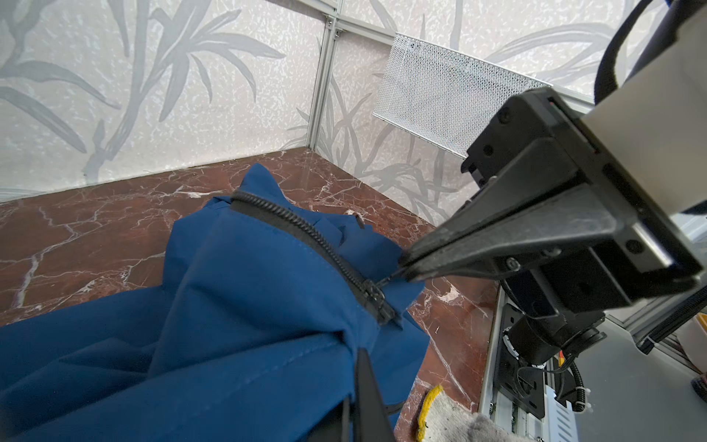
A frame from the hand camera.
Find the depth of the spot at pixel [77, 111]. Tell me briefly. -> The z-distance from the camera to the spot at pixel [77, 111] is 42.2 cm.
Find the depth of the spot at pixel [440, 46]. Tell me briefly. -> The z-distance from the camera to the spot at pixel [440, 46] is 59.4 cm.
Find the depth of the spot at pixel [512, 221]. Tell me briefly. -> The z-distance from the camera to the spot at pixel [512, 221] is 10.0 cm.
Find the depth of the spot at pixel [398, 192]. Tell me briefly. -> The z-distance from the camera to the spot at pixel [398, 192] is 82.5 cm.
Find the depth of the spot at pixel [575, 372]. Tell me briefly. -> The z-distance from the camera to the spot at pixel [575, 372] is 42.6 cm.
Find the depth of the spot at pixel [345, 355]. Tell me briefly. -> The z-distance from the camera to the spot at pixel [345, 355] is 7.8 cm.
